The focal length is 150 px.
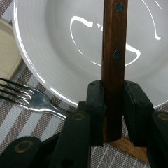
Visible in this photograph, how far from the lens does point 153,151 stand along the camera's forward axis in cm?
6.5

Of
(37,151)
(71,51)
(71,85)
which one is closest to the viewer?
(37,151)

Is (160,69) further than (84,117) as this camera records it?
Yes

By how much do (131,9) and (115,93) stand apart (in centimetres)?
14.4

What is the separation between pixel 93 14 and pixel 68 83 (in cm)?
9.4

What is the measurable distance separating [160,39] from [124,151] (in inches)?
5.45

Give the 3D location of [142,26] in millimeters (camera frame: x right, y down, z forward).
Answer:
(73, -71, 182)

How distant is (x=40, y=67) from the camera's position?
6.01 inches

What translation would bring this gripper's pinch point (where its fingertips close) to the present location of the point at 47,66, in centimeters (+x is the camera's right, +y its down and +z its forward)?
(-5.5, -2.6, 4.4)

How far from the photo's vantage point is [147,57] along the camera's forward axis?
0.176 meters

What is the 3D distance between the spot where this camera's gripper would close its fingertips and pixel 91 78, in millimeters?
57

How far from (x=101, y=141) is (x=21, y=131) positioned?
0.134 m

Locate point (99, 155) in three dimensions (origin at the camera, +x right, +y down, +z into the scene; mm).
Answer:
(18, 84, 176)

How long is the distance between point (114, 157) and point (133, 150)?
26mm

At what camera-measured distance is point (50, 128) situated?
17.9 centimetres

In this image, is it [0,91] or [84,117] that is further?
[0,91]

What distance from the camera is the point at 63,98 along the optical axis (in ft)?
0.485

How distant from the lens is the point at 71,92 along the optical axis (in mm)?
151

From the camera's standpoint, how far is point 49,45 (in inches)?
6.34

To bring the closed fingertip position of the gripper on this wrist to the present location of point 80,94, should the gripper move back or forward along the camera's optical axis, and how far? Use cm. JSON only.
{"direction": "forward", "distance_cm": 4.1}

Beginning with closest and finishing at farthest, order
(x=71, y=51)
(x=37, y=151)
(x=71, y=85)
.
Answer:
1. (x=37, y=151)
2. (x=71, y=85)
3. (x=71, y=51)

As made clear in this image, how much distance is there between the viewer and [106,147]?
0.584ft

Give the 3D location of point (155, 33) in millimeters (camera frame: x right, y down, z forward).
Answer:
(88, -62, 178)

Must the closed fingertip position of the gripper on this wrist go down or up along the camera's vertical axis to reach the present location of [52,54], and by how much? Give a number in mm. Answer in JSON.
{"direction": "up", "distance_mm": 39}

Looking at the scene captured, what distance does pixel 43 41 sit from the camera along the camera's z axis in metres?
0.160

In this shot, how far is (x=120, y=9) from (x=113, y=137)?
0.253 feet
